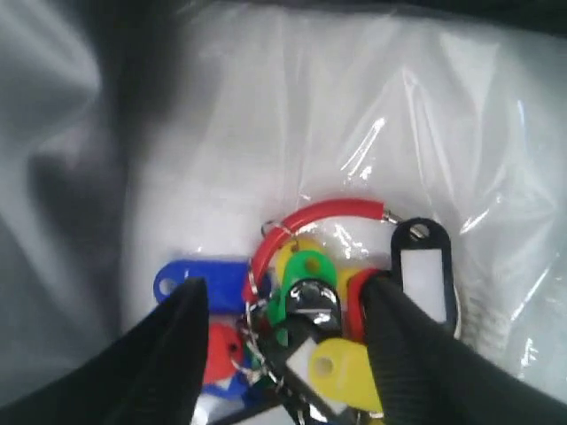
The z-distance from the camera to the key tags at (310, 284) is 0.164 meters.
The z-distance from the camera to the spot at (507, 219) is 0.179 meters.
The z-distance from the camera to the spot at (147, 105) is 0.192 meters.
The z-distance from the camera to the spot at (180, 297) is 0.100 meters.
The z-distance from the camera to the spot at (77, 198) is 0.167 meters.
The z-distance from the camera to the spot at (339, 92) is 0.187 meters.
